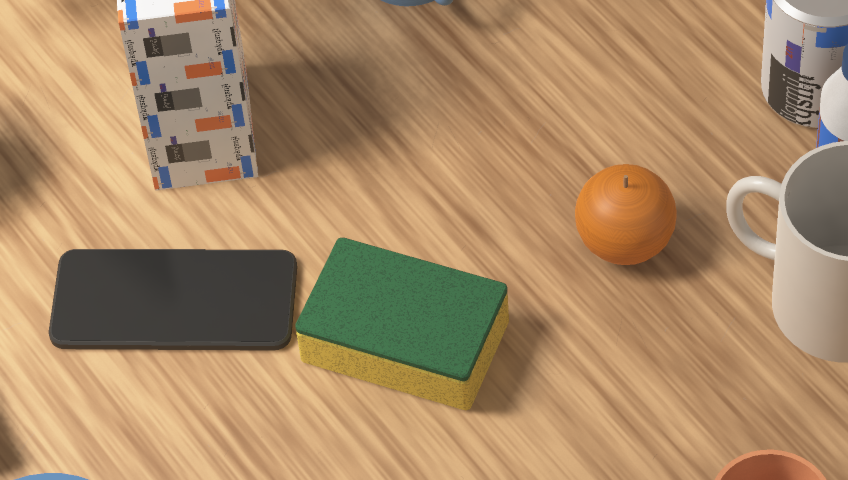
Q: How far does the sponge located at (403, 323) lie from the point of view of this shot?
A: 5.8ft
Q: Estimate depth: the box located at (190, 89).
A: 5.9ft
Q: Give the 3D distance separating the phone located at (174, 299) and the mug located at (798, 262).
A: 1.3ft
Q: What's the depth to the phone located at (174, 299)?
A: 6.0ft
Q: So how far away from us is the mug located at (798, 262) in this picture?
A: 5.6ft
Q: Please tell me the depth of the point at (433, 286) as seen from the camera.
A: 5.8ft
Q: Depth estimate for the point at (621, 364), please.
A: 5.8ft
